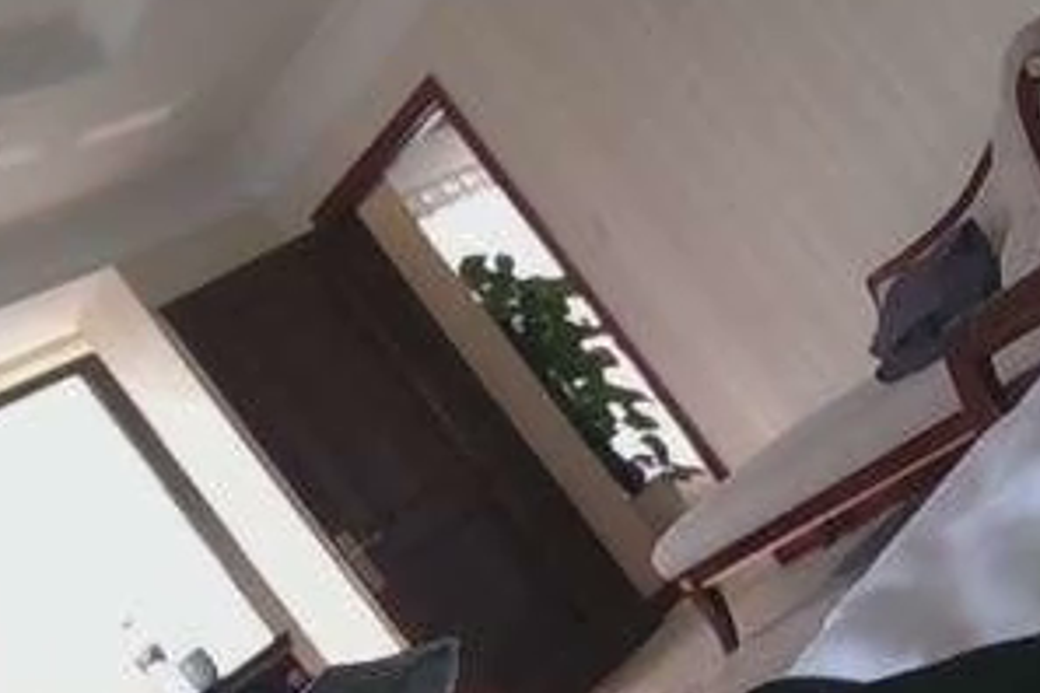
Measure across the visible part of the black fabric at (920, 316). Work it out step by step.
Real size ~ 40.2 cm
Edge pixels: (879, 358), (990, 247)
Size in the image = sqrt((990 - 879)**2 + (358 - 247)**2) = 157 px
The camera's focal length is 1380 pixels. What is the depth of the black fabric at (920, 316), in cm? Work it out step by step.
Depth = focal length * real size / size in the image = 1380 * 40.2 / 157 = 353.4 cm
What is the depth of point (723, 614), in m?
3.948
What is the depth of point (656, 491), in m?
5.058
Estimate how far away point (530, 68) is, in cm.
447.8
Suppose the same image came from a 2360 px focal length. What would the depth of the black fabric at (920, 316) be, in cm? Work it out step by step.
Depth = focal length * real size / size in the image = 2360 * 40.2 / 157 = 604.3 cm
